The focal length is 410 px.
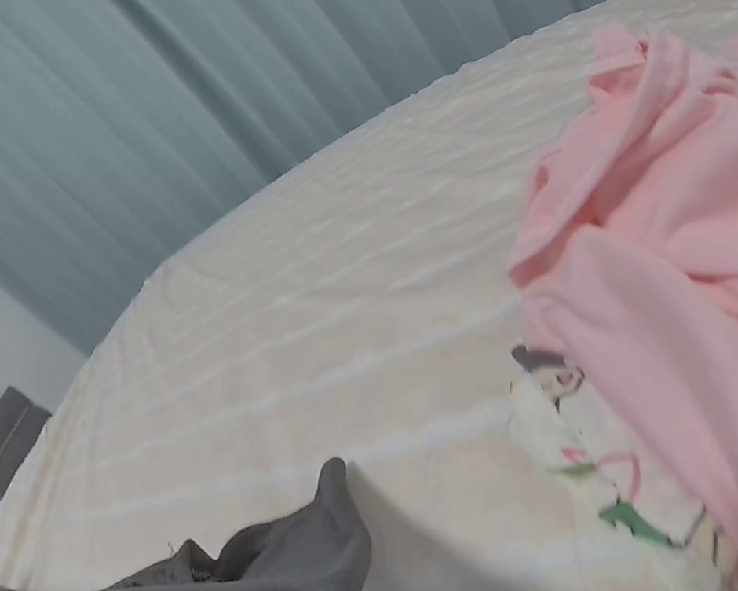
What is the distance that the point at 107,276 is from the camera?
1.800 m

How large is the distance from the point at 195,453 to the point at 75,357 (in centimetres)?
242.3

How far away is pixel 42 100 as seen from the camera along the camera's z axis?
4.179ft

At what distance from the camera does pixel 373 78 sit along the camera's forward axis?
1249 mm

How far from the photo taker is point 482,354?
0.231 metres

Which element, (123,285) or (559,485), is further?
(123,285)

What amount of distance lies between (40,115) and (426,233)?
1.759 m

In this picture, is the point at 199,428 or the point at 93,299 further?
the point at 93,299

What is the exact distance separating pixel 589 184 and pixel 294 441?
224mm

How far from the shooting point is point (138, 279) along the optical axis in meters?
1.808

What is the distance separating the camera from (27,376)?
1.814 m

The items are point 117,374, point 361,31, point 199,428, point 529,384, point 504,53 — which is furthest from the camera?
point 361,31

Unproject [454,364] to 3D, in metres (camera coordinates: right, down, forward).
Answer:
(0.050, 0.039, 0.237)

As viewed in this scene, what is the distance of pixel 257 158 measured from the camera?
142.8 centimetres

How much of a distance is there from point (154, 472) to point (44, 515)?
32.0 cm

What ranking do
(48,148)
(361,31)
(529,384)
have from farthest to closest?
(48,148), (361,31), (529,384)

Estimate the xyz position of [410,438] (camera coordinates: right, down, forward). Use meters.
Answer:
(0.024, 0.076, 0.211)

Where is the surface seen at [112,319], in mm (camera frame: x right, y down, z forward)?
(-1377, 69, 1963)

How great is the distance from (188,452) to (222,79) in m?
1.312

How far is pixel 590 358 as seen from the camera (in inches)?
5.66

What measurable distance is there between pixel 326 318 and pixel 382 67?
113.0 centimetres

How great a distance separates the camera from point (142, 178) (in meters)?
1.491

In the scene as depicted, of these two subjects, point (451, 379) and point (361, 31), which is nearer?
point (451, 379)
